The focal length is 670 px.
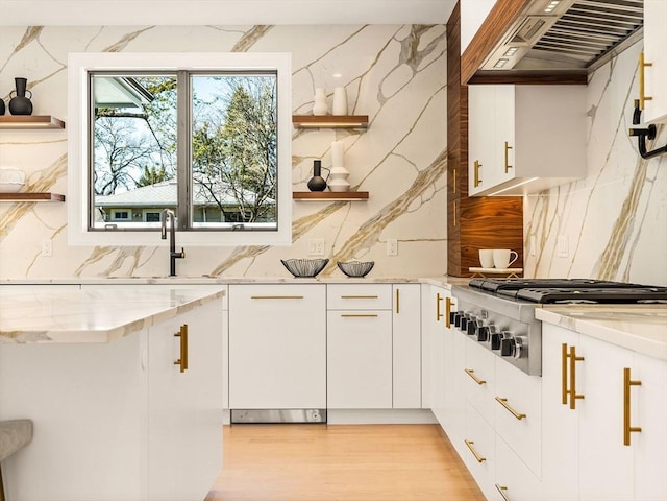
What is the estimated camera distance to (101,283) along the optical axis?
400 centimetres

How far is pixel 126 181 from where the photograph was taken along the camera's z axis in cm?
470

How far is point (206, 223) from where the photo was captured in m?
4.68

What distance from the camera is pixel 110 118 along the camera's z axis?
470 centimetres

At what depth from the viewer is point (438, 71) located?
453 centimetres

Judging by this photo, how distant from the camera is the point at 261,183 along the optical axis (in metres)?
4.68

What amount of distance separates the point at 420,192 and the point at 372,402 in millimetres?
1456

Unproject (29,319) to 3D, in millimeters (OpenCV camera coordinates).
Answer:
(-690, 157, 1514)

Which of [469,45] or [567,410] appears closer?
[567,410]

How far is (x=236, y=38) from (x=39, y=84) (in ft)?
4.54

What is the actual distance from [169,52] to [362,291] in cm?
214

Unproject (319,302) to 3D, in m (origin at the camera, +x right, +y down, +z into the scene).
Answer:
(-0.08, 0.31, 3.96)

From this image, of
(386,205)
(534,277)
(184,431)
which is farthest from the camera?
(386,205)

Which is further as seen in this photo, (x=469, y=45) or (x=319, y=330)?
(x=319, y=330)

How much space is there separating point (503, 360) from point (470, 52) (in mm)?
1295

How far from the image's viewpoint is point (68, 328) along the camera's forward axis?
4.44 ft

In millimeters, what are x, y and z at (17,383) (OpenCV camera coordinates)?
(-738, 310, 1556)

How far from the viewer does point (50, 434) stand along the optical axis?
61.1 inches

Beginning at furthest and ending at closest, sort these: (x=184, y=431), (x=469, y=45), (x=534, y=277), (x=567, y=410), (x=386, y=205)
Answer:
(x=386, y=205) > (x=534, y=277) > (x=469, y=45) > (x=184, y=431) > (x=567, y=410)

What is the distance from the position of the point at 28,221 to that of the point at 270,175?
65.9 inches

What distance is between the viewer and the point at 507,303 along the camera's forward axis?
2014 mm

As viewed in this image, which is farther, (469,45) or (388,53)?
(388,53)

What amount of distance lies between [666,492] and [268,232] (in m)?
3.66
